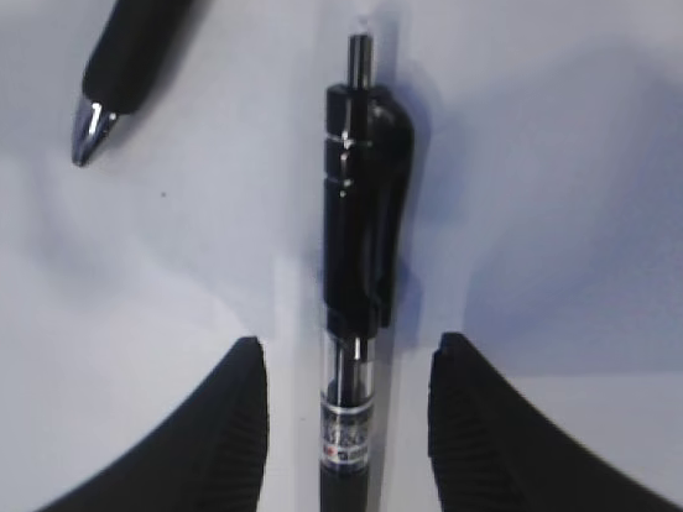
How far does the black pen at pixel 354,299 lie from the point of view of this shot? about 0.12 metres
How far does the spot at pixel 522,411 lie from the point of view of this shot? about 0.09 metres
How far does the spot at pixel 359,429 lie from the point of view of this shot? about 0.13 metres
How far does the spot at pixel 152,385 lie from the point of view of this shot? about 0.15 metres
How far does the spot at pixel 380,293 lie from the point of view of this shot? about 0.12 metres
